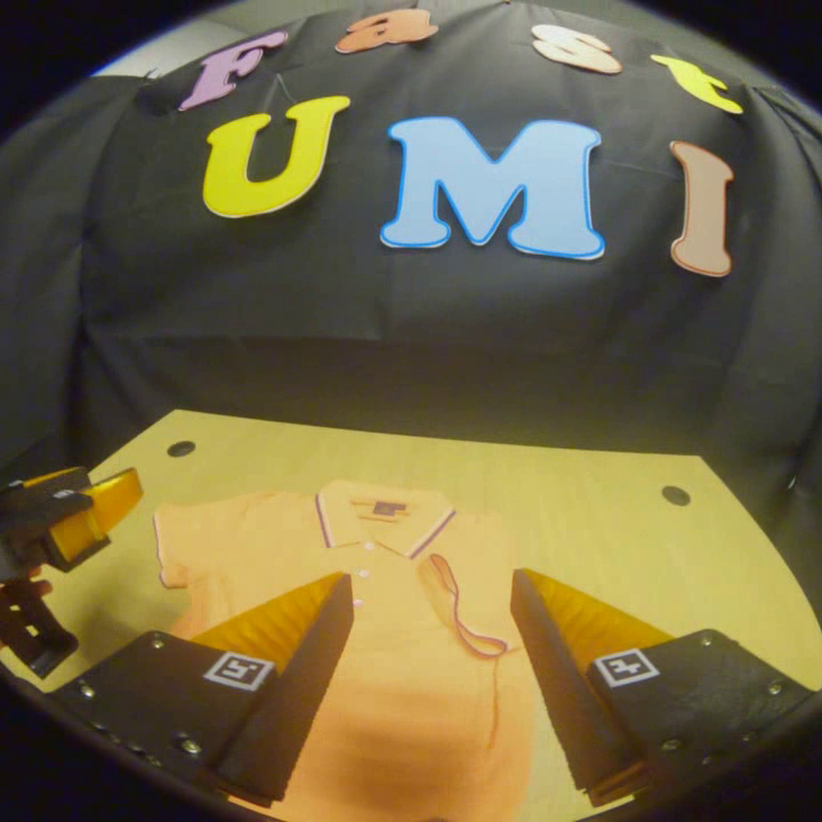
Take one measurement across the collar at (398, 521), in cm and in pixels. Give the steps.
Physical size ≈ 15.9 cm
Edges: (318, 512), (444, 527)
Size in the image = √((444 − 318)² + (527 − 512)²) = 127 px
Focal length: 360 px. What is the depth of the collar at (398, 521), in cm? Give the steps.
Distance = focal length × physical size / size in the image = 360 × 15.9 / 127 = 45.1 cm
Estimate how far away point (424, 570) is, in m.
0.35
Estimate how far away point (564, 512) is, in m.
0.46
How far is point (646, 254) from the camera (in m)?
0.47
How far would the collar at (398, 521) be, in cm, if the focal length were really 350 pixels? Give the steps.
Distance = focal length × physical size / size in the image = 350 × 15.9 / 127 = 43.8 cm
